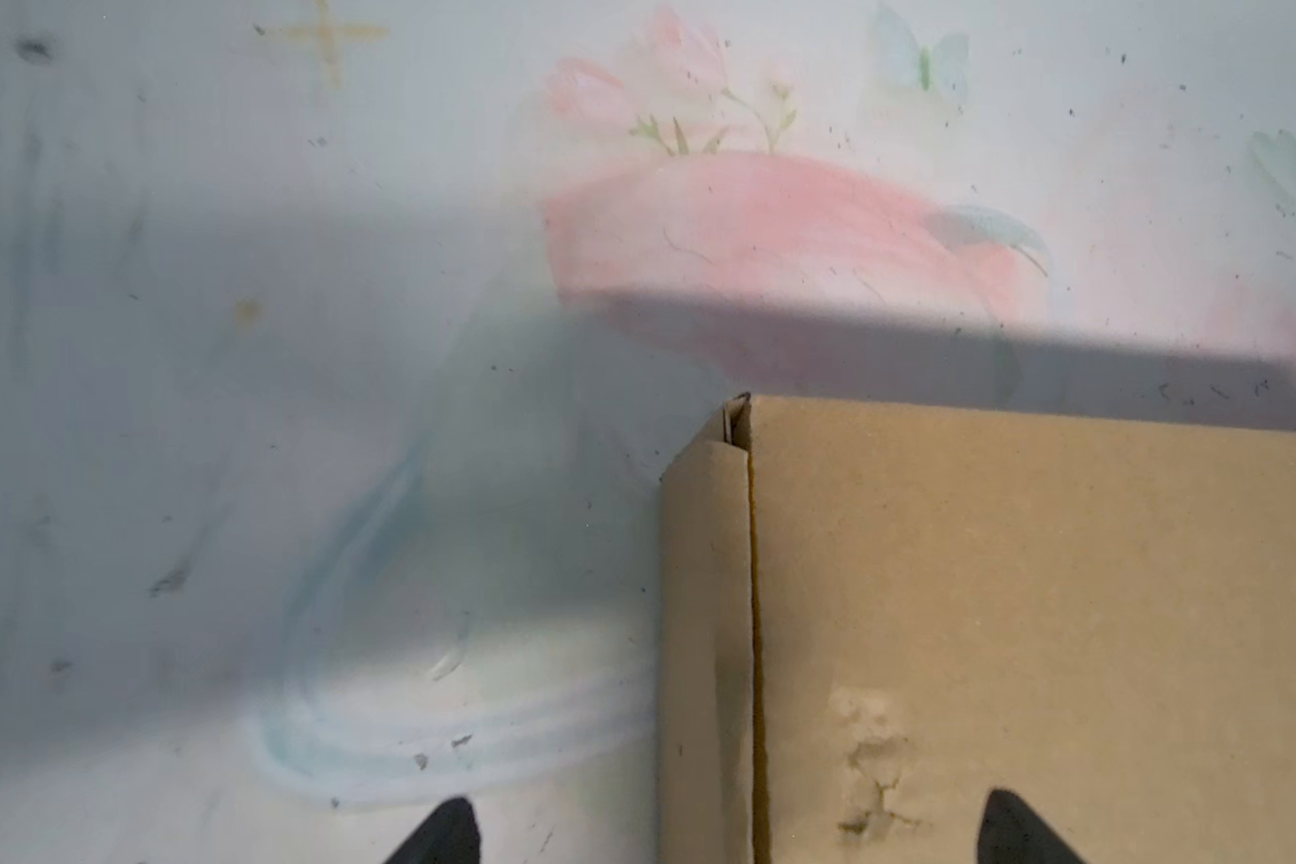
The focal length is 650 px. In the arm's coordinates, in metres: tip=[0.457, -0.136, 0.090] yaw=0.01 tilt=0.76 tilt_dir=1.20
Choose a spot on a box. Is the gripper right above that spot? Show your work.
Box: pixel (1190, 631)
Going straight down, the gripper lands at: (613, 733)
Error right in the image ≈ 0.134 m
Error up in the image ≈ 0.023 m
Image right, in the arm's axes = (cos(yaw), sin(yaw)) = (cos(0.01), sin(0.01)) = (1.000, 0.010)
Image up, in the arm's axes = (-sin(yaw), cos(yaw)) = (-0.010, 1.000)
Move = error right × image right + error up × image up = 0.134 × (1.000, 0.010) + 0.023 × (-0.010, 1.000) = (0.134, 0.024) m
Target = tip + move = (0.457, -0.136) + (0.134, 0.024) = (0.591, -0.112) m
Length of the move = √(0.134² + 0.024²) = 0.136 m
Lined up (within 0.02 m)? 0.136 ≥ 0.02, so no
